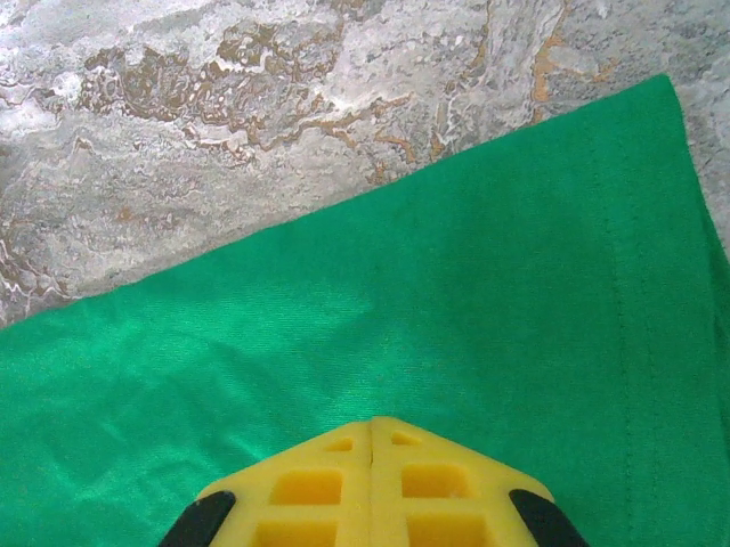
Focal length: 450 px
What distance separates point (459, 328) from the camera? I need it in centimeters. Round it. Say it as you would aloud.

thirteen centimetres

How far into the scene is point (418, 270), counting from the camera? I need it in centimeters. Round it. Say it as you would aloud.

thirteen centimetres

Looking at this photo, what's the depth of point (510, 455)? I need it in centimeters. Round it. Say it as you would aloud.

twelve centimetres

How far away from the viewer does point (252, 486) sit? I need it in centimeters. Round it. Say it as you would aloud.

seven centimetres

